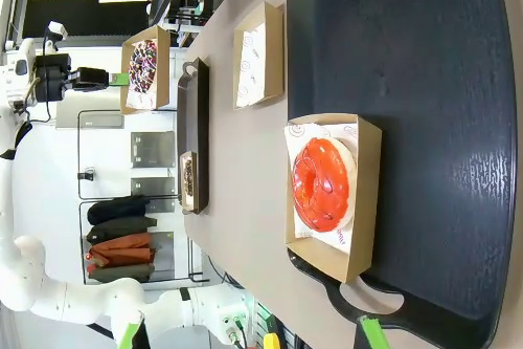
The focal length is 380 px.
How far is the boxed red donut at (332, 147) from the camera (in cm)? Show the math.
Physical size ≈ 15.1 cm
Edges: (326, 273), (334, 114)
Size in the image = √((334 − 326)² + (273 − 114)²) = 159 px
Depth = focal length × physical size / size in the image = 380 × 15.1 / 159 = 36.1 cm
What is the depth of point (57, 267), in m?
4.048
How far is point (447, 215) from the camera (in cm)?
25.1
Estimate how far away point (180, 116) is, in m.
1.105
